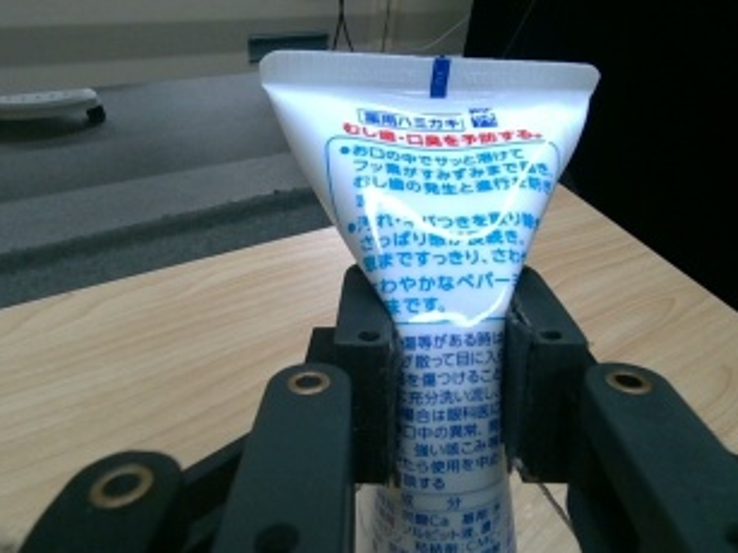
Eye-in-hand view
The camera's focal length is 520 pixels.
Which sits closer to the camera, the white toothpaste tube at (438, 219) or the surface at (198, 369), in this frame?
white toothpaste tube at (438, 219)
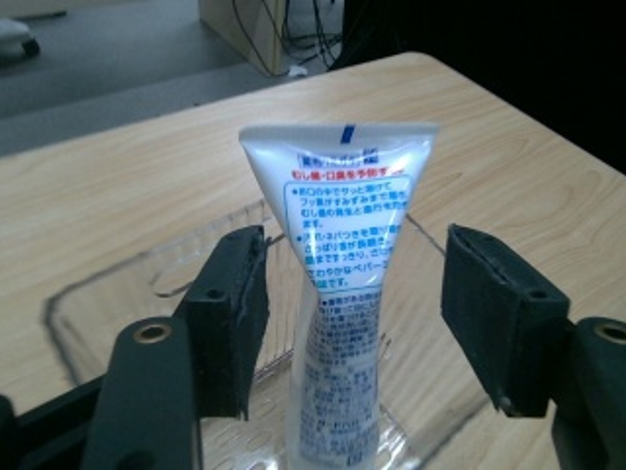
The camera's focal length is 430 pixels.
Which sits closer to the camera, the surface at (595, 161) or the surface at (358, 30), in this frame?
surface at (595, 161)
